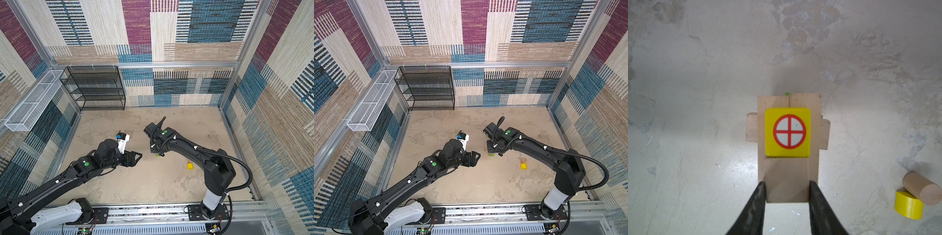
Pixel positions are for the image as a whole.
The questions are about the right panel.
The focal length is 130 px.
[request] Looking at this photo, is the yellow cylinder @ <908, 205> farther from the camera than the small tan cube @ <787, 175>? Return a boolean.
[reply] True
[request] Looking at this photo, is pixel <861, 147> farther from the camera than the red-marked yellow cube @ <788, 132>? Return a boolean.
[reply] True
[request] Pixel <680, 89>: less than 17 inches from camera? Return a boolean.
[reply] True
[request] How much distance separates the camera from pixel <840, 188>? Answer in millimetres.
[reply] Somewhere near 212 millimetres.
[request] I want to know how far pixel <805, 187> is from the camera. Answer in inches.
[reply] That's 3.5 inches.
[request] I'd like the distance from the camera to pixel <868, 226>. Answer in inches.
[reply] That's 8.5 inches.
